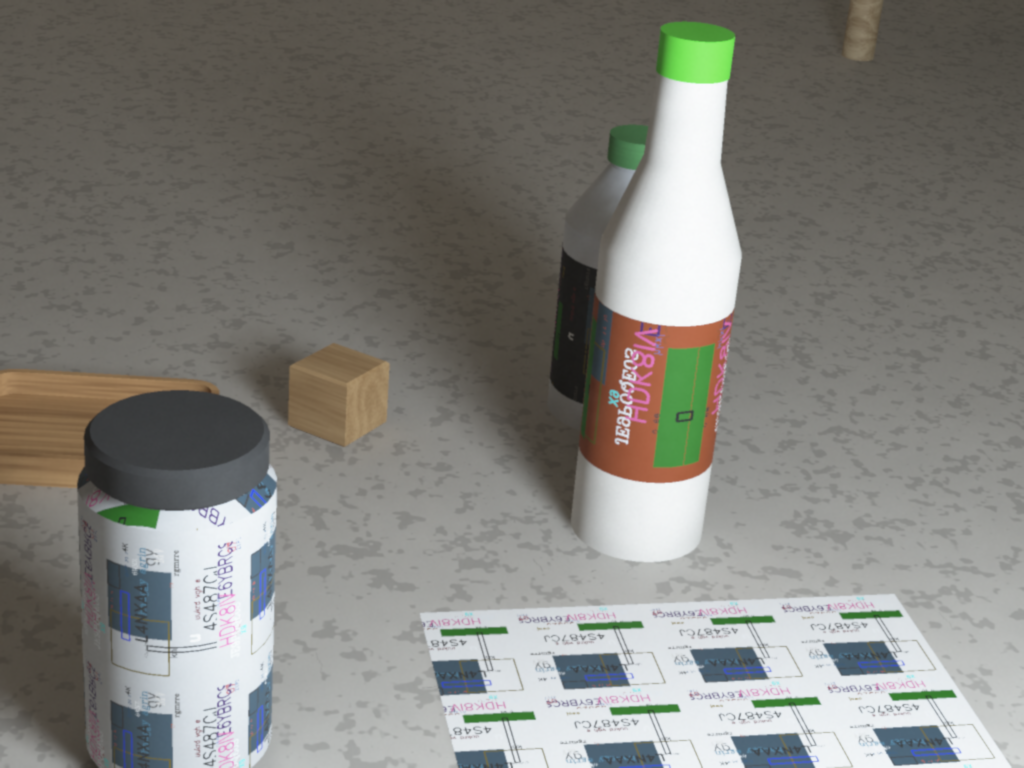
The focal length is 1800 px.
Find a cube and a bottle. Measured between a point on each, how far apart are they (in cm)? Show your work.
Cube: pixel (338, 394), depth ≈ 86.0 cm
Bottle: pixel (662, 318), depth ≈ 74.6 cm
Offset in the image plane ≈ 14.9 cm
Depth offset = 86.0 - 74.6 = 11.4 cm
Total distance = √(offset in the image plane² + depth offset²) = √(14.9² + 11.4²) = 18.8 cm
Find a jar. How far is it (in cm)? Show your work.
Location: (177, 582)
Edges: (80, 579), (274, 579)
Size in pixels = 274 - 80 = 194 px
Actual size ≈ 6.5 cm
Distance = focal length · actual size / size in pixels = 1800 · 6.5 / 194 = 60.3 cm
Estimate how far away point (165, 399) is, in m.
0.618
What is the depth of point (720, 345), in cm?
76.4
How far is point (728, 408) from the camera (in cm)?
94.1
